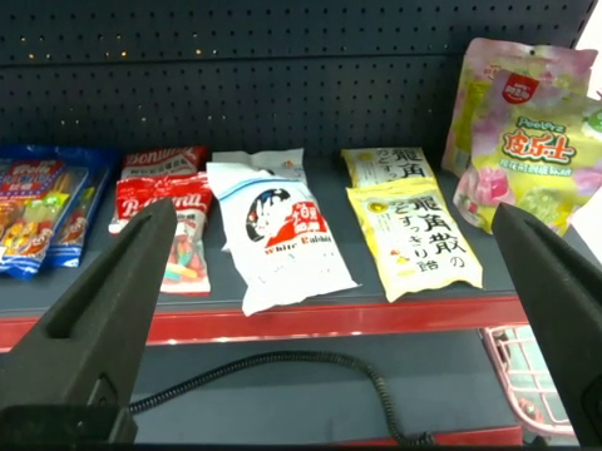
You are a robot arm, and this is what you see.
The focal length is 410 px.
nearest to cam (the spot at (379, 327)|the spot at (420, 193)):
spot at (379, 327)
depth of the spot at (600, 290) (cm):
8.7
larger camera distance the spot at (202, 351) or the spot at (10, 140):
spot at (202, 351)
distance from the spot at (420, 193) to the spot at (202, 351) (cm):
51.9
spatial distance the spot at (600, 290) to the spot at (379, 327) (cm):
38.2
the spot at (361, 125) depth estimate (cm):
60.9
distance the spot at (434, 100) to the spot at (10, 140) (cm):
60.3
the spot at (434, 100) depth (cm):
58.7
